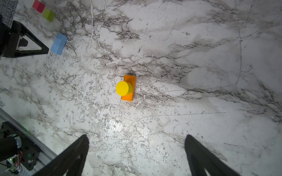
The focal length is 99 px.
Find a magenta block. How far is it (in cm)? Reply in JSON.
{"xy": [39, 6], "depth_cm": 34.2}
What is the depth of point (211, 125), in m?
0.20
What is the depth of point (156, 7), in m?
0.25
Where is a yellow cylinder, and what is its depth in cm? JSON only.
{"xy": [123, 88], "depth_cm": 20.8}
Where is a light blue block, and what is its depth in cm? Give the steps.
Pixel: (59, 43)
Edge pixels: (55, 53), (63, 34)
Apparent size = √((63 - 55)² + (53 - 34)²) = 21 px
Real size ≈ 6.1 cm
Depth = focal length · real size / apparent size = 99 · 6.1 / 21 = 28.8 cm
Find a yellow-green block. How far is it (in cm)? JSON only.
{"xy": [48, 15], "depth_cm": 32.6}
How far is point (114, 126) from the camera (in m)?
0.26
